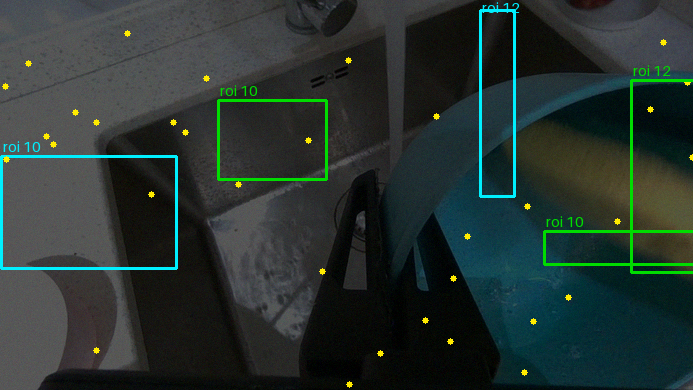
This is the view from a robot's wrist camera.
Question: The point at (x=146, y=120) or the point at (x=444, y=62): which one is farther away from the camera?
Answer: the point at (x=444, y=62)

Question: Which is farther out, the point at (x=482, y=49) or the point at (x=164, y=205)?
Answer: the point at (x=482, y=49)

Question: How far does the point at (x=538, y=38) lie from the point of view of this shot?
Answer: about 41.8 cm

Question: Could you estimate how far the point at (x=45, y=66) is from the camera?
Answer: about 38.1 cm

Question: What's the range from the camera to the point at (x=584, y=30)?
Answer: about 38.0 cm

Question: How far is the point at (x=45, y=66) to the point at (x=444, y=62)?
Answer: about 47.6 cm

